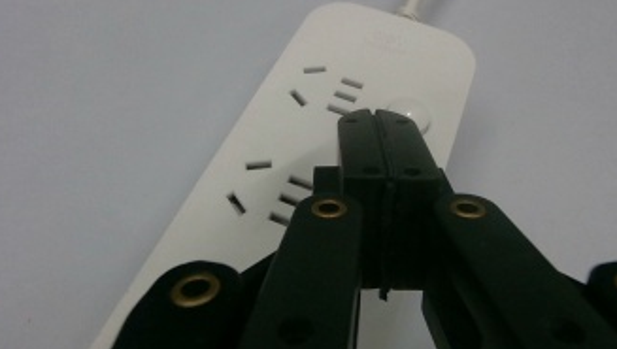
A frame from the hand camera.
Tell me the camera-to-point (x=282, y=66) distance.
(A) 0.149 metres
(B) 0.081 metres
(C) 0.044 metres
A

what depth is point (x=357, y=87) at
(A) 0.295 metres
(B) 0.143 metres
B

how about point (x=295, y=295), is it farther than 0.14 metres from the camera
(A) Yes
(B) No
B

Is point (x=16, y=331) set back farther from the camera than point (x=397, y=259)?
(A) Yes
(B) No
A

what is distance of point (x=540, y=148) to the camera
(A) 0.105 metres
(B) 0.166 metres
B

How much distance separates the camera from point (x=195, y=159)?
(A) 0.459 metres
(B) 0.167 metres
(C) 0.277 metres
B

